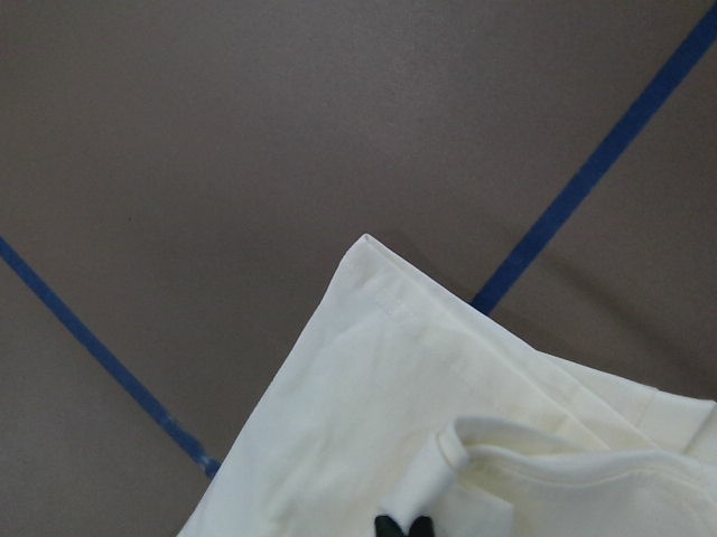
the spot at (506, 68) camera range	243 mm.
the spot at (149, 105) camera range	304 mm.
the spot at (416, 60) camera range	257 mm.
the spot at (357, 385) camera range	254 mm.
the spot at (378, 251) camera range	255 mm.
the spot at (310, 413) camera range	264 mm.
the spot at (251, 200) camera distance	282 mm.
